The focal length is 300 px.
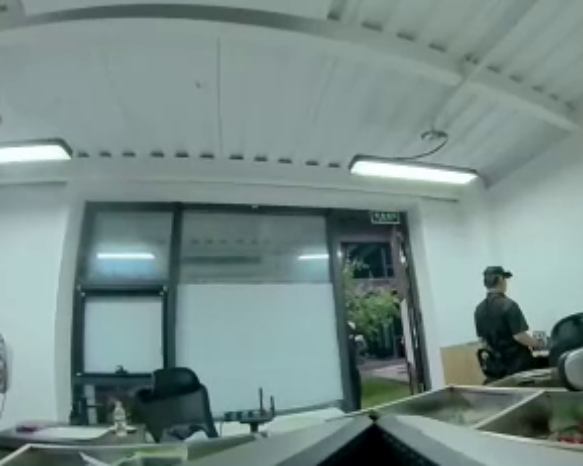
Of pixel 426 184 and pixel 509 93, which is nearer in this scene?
pixel 509 93

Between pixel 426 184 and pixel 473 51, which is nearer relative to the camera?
pixel 473 51

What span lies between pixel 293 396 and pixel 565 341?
2457 millimetres

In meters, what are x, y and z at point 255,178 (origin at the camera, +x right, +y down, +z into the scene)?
(-0.366, -0.540, 3.108)

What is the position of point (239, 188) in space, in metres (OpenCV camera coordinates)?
(-0.540, -0.453, 3.213)

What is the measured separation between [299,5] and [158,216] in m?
2.56

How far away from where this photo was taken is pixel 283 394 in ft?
9.19

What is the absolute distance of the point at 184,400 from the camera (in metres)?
1.87

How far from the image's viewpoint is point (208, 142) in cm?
286.3

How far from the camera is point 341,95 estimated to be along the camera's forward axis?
231.8 centimetres

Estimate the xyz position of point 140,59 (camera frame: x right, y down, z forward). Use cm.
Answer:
(-106.0, -115.5, 194.8)

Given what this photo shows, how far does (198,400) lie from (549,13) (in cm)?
353.8

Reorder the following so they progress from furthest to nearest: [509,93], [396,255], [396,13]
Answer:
[396,255]
[509,93]
[396,13]

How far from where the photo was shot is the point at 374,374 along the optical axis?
2960mm

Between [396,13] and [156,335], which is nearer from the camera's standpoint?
[396,13]

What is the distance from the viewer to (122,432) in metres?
1.51

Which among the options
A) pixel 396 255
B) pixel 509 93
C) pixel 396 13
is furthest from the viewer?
pixel 396 255

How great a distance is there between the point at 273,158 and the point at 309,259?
113.2 centimetres

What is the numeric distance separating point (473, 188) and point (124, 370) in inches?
175.03

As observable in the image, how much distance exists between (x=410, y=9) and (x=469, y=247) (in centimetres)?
290.2

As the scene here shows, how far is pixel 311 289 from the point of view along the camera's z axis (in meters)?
3.23

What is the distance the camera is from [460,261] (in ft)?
11.02

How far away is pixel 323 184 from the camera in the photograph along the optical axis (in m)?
3.23
